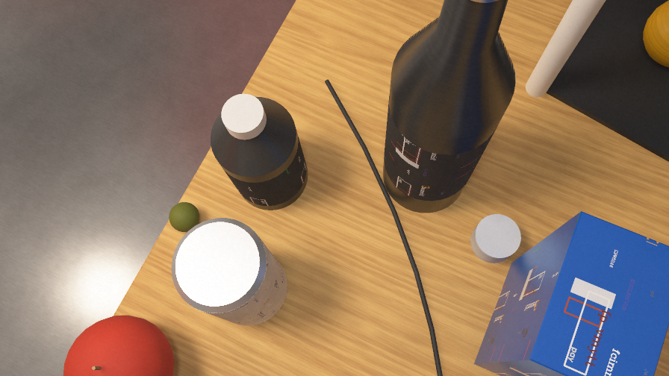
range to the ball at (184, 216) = 51.4 centimetres
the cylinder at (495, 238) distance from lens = 49.7 centimetres
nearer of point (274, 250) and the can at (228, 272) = the can at (228, 272)
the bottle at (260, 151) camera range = 43.5 centimetres
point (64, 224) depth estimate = 125.9 centimetres
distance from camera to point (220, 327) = 51.0 centimetres
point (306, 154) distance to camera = 55.4 centimetres
